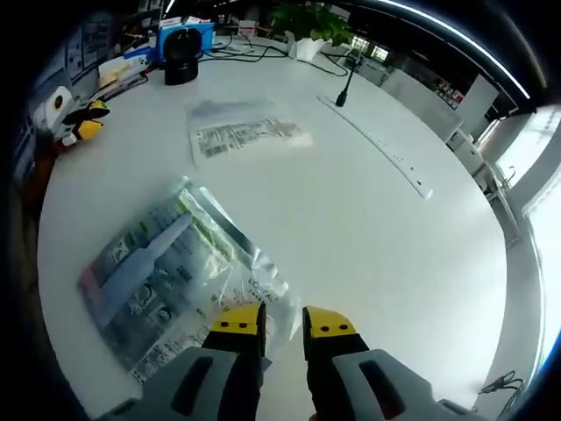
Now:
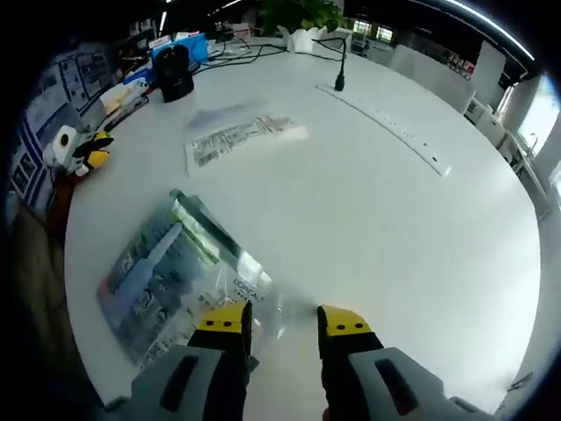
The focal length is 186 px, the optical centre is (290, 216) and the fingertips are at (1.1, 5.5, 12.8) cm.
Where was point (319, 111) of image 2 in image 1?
[321, 122]
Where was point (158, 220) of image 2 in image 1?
[162, 208]
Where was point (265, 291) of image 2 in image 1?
[280, 292]
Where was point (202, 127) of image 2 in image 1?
[207, 118]
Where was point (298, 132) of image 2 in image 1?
[304, 140]
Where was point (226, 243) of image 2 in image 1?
[240, 240]
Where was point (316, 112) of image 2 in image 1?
[318, 122]
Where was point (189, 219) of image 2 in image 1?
[200, 211]
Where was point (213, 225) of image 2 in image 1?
[226, 221]
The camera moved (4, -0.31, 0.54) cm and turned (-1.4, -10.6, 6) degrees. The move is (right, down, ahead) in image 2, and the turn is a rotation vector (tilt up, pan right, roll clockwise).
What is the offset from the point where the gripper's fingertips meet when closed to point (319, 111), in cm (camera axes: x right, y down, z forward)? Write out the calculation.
Same point in image 1: (321, 122)
Lens distortion: noticeable, but triangulation still works here
With the camera's turn undone = (321, 122) rotated by (1.4, 10.6, -6) degrees = (347, 107)
Shift in x = 347 - 319 = 28 px
Pixels from centre = 347 - 290 = 57 px
Depth = (focal length * move right - pixels from centre * move ahead) / shift = (186 * 4 - 57 * 0.54) / 28 = (744 - 30.78) / 28 = 713.22 / 28 = 25.5 cm
Right of the camera ≈ 4.5 cm
Down from the camera ≈ -16.2 cm
Offset = (right, down, depth) - fingertips = (4.5, -16.2, 25.5) - (1.1, 5.5, 12.8) = (3.4, -21.7, 12.7) cm
Between the fingers? no
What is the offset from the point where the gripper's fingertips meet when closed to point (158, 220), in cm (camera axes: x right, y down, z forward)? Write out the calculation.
Same point in image 1: (162, 208)
Lens distortion: too large to triangulate
Depth by eye ≈ 14.5 cm
Right of the camera ≈ -12.6 cm
Down from the camera ≈ 0.4 cm
Offset = (right, down, depth) - fingertips = (-12.6, 0.4, 14.5) - (1.1, 5.5, 12.8) = (-13.7, -5.1, 1.7) cm
Between the fingers? no
